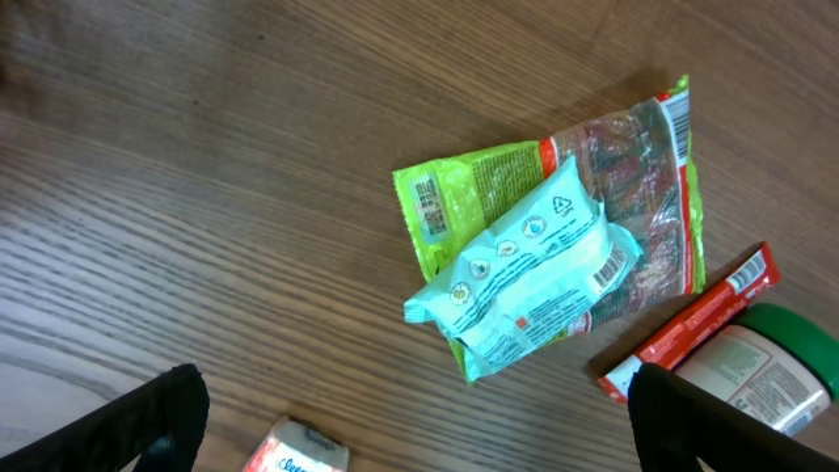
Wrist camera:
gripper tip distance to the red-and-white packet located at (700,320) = 27.7 cm.
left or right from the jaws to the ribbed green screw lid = Right.
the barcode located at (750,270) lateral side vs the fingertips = Right.
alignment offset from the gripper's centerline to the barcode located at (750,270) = Right by 23.0 cm and down by 7.8 cm.
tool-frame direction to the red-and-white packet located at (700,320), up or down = Down.
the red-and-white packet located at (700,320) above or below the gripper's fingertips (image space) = Above.
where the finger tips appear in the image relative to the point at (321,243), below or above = Below.
